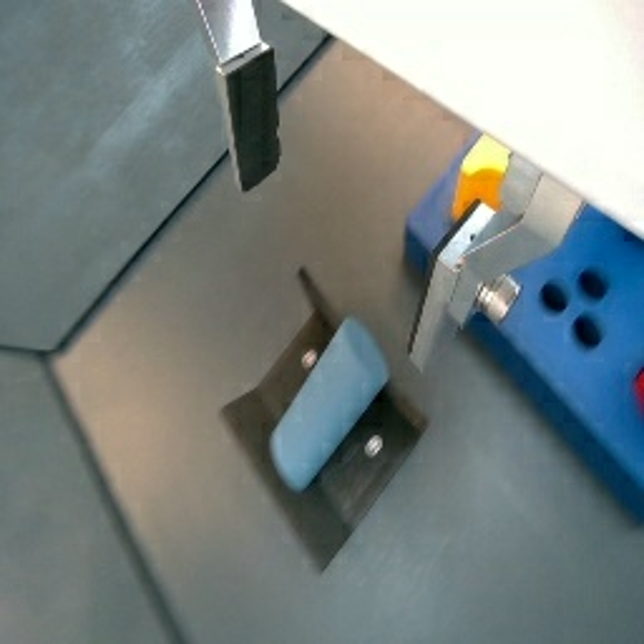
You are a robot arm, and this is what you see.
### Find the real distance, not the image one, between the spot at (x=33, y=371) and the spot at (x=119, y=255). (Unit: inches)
Roughly 4.6 inches in a straight line.

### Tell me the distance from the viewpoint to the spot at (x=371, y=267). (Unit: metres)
Approximately 0.357 metres.

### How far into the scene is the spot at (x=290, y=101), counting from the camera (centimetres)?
Depth: 41.5 centimetres.

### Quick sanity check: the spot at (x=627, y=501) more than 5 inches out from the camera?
yes

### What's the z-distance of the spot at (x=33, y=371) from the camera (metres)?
About 0.382 metres.

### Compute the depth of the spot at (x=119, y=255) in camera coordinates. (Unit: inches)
Its depth is about 15.5 inches.

